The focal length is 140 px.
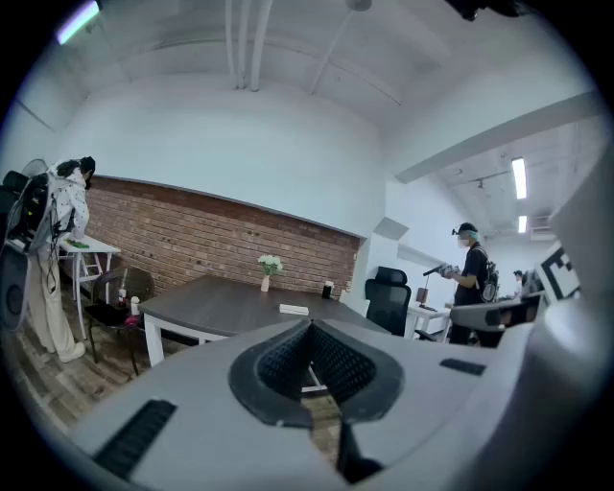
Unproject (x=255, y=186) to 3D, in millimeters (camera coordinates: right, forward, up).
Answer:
(-439, 1120, 495)

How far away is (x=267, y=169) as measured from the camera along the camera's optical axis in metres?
1.15

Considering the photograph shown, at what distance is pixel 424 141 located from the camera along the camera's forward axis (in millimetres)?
991

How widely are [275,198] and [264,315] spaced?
908 millimetres

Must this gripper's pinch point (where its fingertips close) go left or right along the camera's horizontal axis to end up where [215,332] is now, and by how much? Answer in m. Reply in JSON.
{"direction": "left", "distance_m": 0.343}

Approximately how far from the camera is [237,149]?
42.13 inches

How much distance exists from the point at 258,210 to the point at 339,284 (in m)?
1.09

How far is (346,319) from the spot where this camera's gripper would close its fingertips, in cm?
85.2

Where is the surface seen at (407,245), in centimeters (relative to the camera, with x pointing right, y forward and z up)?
(124.5, 162.7, 1.1)

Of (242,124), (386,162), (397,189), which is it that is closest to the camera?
(242,124)

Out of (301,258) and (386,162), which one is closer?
(301,258)

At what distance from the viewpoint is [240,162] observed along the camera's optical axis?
1.08m

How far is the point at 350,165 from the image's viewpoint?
1.42 meters

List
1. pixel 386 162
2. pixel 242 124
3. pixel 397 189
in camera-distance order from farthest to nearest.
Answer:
pixel 386 162, pixel 397 189, pixel 242 124

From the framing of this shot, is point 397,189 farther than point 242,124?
Yes

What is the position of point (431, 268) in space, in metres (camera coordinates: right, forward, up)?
(2.035, 1.975, -0.369)

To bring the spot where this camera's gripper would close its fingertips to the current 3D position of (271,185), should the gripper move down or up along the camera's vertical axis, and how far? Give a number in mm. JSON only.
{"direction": "up", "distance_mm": 567}

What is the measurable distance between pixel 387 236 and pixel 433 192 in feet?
5.32

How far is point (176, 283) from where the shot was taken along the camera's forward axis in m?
1.00

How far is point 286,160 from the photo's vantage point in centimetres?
120.4

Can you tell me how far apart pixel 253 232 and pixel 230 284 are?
1.583ft

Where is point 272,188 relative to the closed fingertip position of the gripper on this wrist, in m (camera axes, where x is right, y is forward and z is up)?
(-0.309, 1.054, 0.542)

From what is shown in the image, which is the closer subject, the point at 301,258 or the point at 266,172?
the point at 266,172

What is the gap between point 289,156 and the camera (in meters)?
1.21

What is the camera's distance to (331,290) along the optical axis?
1.28 meters

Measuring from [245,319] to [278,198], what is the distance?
951mm

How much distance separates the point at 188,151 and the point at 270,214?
97.2cm
